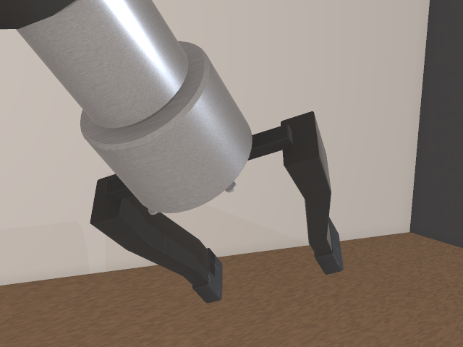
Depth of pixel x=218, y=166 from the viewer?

about 0.8 feet

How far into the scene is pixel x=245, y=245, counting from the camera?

about 13.8 feet

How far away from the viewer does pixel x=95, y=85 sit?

about 0.7 feet

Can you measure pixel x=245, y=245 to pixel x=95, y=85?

about 13.2 feet

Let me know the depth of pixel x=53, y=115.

about 11.3 feet

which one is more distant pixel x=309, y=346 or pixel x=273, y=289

pixel x=273, y=289

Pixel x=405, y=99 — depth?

about 15.6 feet

